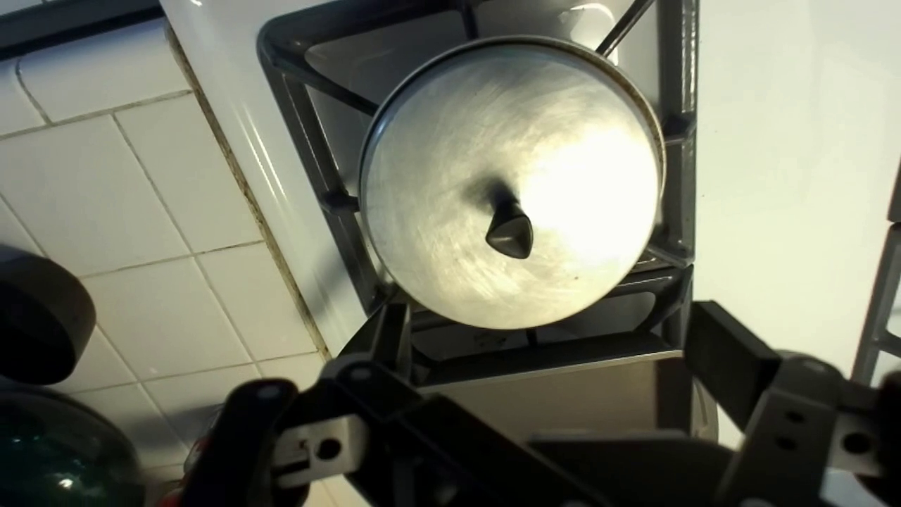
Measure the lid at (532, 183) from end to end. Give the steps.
Physical size ≈ 14.8 cm
Edge pixels: (361, 183), (660, 183)
Size in the image = 660 - 361 = 299 px
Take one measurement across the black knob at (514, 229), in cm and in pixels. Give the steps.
Physical size ≈ 2.0 cm
Edge pixels: (491, 221), (532, 236)
Size in the image = sqrt((532 - 491)^2 + (236 - 221)^2) = 44 px
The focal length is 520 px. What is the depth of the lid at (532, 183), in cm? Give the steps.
Distance = focal length * physical size / size in the image = 520 * 14.8 / 299 = 25.7 cm
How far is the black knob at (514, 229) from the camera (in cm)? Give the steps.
Distance = focal length * physical size / size in the image = 520 * 2.0 / 44 = 23.6 cm
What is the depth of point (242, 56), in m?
0.32
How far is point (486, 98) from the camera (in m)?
0.24
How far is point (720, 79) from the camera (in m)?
0.33
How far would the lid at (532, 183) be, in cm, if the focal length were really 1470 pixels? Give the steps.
Distance = focal length * physical size / size in the image = 1470 * 14.8 / 299 = 72.8 cm
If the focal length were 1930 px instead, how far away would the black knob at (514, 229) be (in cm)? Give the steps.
Distance = focal length * physical size / size in the image = 1930 * 2.0 / 44 = 87.7 cm
